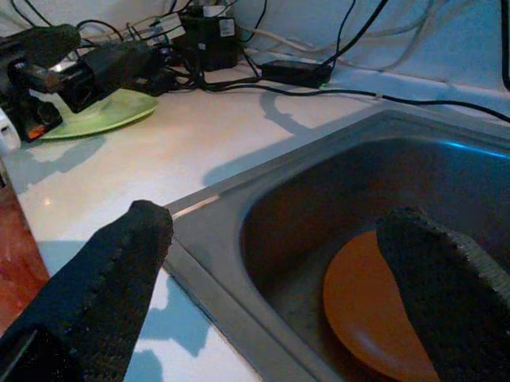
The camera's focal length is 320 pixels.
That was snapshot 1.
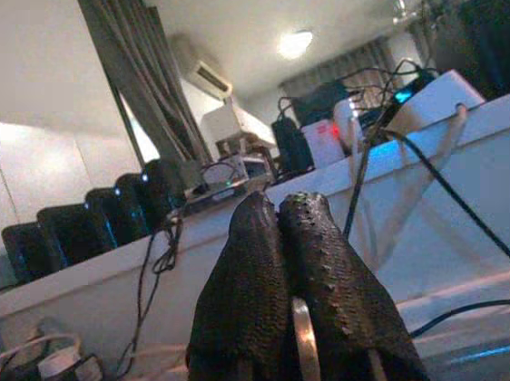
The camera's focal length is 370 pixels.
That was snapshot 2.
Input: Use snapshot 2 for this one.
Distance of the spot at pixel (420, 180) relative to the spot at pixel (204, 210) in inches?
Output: About 10.2 in, straight-line.
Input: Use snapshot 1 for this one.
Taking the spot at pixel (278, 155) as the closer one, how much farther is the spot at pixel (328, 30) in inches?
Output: The spot at pixel (328, 30) sits 7.6 in further back.
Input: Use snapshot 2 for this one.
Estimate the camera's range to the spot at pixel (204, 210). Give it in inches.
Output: The depth is 17.6 in.
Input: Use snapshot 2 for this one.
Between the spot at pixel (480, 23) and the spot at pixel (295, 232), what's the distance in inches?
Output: They're about 22.4 in apart.
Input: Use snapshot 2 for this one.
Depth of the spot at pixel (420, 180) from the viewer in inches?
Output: The camera is 16.8 in from the spot at pixel (420, 180).
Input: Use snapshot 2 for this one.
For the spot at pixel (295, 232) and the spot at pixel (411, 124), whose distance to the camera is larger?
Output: The spot at pixel (411, 124) lies farther out.
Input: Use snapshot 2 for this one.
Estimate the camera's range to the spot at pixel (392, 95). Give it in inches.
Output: Approximately 17.7 in.
